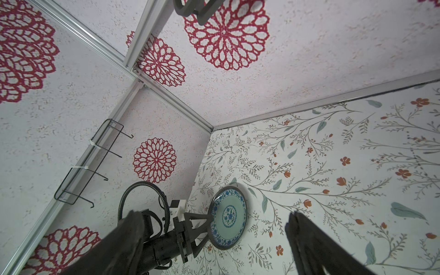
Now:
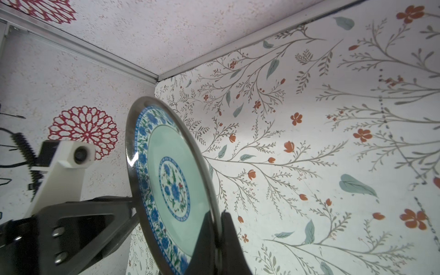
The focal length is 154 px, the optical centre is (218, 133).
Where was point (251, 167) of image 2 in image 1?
[306, 197]
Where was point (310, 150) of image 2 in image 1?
[360, 184]
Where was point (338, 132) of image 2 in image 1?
[382, 171]
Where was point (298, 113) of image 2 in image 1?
[346, 157]
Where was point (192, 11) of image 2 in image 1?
[261, 87]
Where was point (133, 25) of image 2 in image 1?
[216, 91]
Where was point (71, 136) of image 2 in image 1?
[146, 158]
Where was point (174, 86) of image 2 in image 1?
[231, 134]
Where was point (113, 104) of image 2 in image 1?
[178, 141]
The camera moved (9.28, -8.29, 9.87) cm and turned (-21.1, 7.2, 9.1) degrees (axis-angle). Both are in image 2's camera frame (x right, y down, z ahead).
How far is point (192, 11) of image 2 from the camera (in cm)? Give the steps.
In image 1: (261, 87)
Lens distortion: small, but non-square pixels can throw off triangulation
Depth by eye ≈ 30.5 cm
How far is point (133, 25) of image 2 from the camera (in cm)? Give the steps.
In image 1: (216, 91)
Lens distortion: small, but non-square pixels can throw off triangulation
Depth by eye ≈ 36.4 cm
